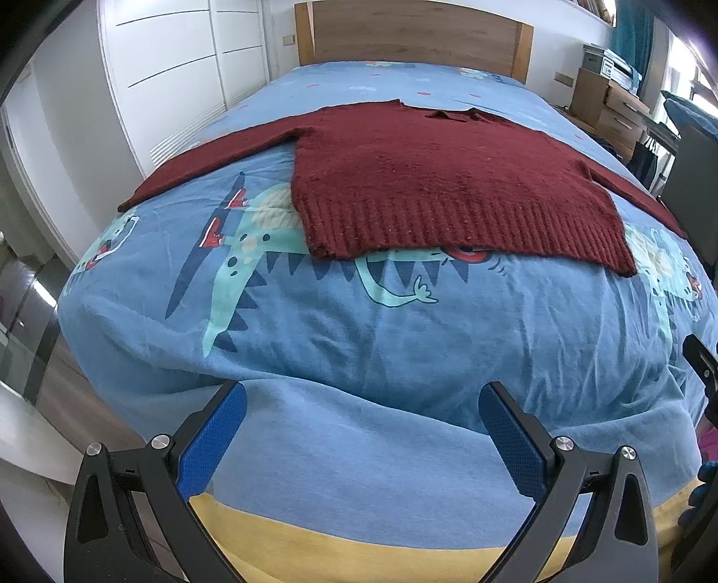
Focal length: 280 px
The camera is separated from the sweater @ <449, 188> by 26.9 cm.
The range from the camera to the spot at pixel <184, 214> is 30.4 cm.
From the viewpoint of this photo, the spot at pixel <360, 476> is 14.4 cm away.
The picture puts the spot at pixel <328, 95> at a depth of 58.1 cm.
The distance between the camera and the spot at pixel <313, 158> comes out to 31.1 cm.
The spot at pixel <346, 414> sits 16.7 cm from the camera.
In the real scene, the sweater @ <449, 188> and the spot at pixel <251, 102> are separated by 75.3 cm, point to point.
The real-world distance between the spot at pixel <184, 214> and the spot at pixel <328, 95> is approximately 53.1 cm.
